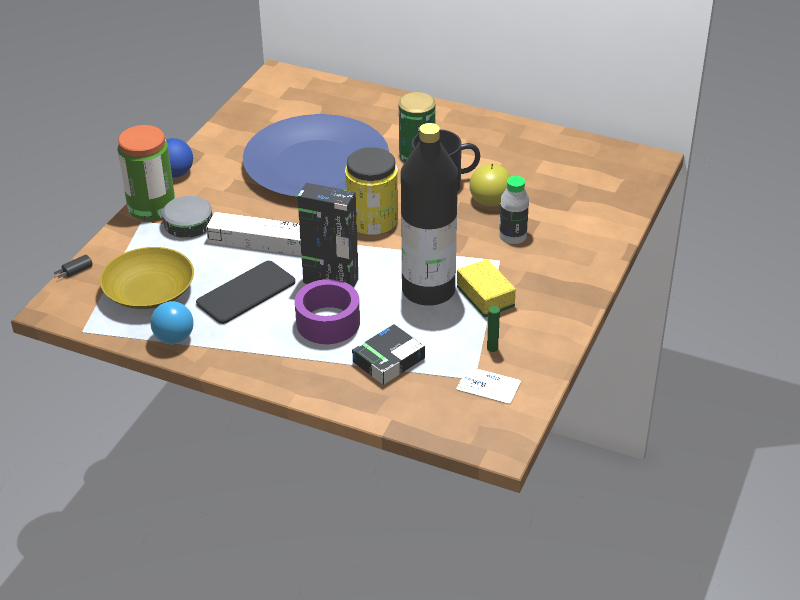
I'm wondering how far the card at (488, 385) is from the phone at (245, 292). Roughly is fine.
0.4 meters.
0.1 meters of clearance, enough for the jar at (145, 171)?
Yes.
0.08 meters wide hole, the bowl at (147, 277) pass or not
No.
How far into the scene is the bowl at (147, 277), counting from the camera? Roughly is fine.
2.3 meters.
